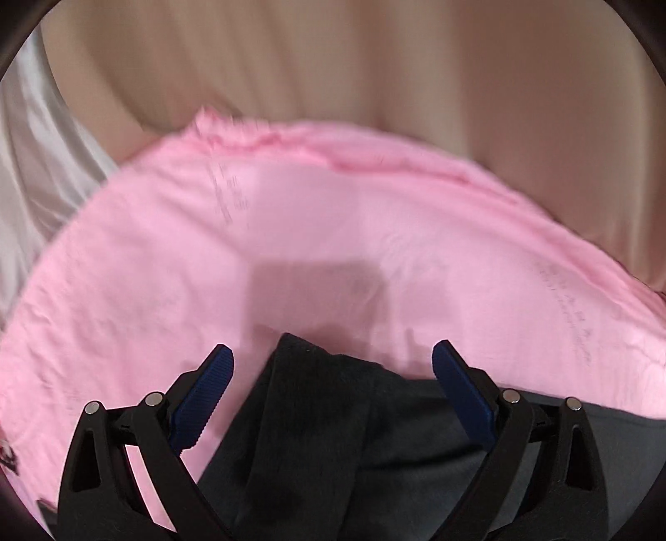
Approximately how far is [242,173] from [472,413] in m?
0.210

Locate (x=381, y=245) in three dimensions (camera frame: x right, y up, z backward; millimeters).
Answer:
(28, 15, -147)

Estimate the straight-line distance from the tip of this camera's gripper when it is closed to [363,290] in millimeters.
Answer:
29

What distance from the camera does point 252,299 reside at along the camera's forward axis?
12.6 cm

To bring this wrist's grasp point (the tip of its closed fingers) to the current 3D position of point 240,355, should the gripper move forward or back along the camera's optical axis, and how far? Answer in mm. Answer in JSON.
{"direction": "back", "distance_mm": 21}

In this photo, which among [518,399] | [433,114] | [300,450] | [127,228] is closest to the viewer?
[518,399]

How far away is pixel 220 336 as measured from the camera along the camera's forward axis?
0.375ft

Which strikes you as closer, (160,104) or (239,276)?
(239,276)

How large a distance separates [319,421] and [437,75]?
0.248m

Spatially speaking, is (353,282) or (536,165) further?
(536,165)

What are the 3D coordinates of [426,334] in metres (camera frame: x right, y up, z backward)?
(0.046, -0.031, -0.118)

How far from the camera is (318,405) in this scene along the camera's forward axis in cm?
9.9

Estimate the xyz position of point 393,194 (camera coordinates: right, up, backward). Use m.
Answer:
(0.042, 0.054, -0.171)

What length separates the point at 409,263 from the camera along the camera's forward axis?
0.141 m

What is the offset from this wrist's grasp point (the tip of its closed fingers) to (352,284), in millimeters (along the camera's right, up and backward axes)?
(10, 28, -3)

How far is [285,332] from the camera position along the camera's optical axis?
0.117 m

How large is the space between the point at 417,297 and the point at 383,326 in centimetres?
2.5

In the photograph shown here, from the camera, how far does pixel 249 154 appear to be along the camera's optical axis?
0.655 feet

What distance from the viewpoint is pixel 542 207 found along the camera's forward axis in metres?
0.168

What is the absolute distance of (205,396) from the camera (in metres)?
0.077

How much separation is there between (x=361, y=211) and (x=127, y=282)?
0.164 m

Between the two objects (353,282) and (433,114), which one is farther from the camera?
(433,114)

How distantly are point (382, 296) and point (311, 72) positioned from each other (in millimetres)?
218

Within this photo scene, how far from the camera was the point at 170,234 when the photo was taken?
0.150 meters

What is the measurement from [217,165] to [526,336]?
26.3 cm

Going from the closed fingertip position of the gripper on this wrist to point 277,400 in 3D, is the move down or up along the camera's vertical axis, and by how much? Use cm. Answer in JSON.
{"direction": "down", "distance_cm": 2.2}

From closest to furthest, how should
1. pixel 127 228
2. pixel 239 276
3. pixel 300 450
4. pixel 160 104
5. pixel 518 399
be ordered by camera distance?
pixel 518 399 → pixel 300 450 → pixel 239 276 → pixel 127 228 → pixel 160 104
